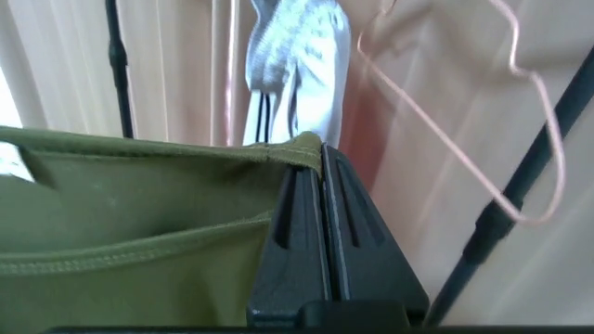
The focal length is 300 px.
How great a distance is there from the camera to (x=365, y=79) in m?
0.54
